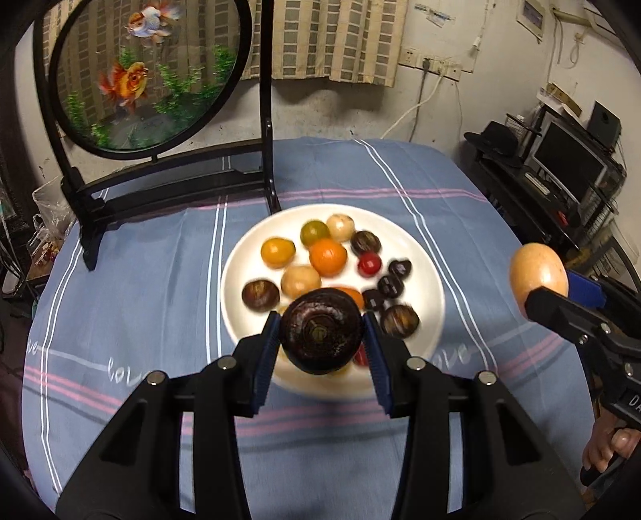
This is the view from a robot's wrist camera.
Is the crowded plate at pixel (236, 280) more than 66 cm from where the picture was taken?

no

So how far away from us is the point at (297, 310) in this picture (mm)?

114 mm

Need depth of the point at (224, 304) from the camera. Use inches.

9.3 in

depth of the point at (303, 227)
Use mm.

311 mm

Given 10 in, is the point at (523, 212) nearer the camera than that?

no

